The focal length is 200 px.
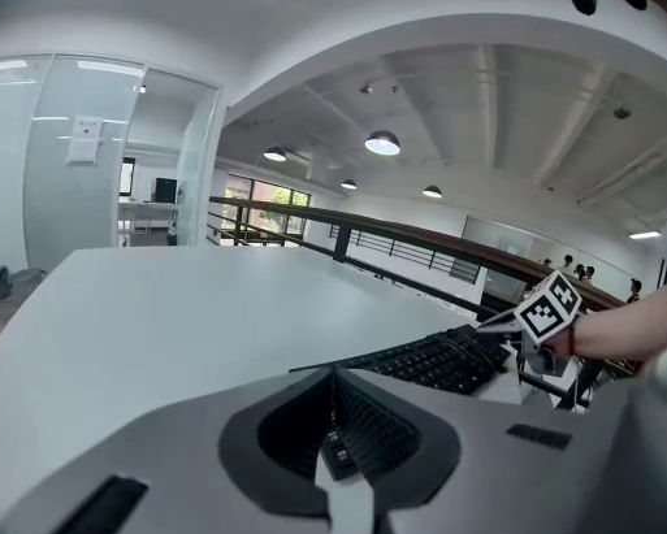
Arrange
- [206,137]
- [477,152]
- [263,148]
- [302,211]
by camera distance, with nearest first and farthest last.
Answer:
1. [302,211]
2. [206,137]
3. [477,152]
4. [263,148]

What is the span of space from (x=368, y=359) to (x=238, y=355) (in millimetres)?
177

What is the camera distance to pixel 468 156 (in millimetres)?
4085

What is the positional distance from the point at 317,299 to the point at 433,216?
20.570 feet

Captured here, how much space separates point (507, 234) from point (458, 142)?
9.992 ft

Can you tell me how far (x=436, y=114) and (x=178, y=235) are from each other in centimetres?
520.6

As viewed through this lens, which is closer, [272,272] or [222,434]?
[222,434]

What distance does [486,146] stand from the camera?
11.405 ft

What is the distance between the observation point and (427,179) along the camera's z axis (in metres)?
5.400

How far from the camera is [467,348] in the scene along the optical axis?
301 millimetres

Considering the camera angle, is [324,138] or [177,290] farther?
[324,138]

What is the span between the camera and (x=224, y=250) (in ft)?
2.301

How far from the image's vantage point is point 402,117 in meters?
3.488

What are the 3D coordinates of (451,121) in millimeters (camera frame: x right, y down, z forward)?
(2415, -3016, 3188)

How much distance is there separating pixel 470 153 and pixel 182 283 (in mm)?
5926

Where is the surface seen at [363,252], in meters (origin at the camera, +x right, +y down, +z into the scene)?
(1.072, -0.519, 7.001)

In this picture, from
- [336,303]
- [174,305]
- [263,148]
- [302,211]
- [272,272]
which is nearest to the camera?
[174,305]

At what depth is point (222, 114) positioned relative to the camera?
179.8 centimetres

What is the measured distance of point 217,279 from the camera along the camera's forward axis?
0.444 metres

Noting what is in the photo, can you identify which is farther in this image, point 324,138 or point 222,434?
point 324,138

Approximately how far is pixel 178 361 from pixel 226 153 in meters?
5.461

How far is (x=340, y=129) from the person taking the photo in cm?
428.8

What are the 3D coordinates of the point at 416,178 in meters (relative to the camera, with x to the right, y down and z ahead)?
(2.553, -2.744, 5.562)
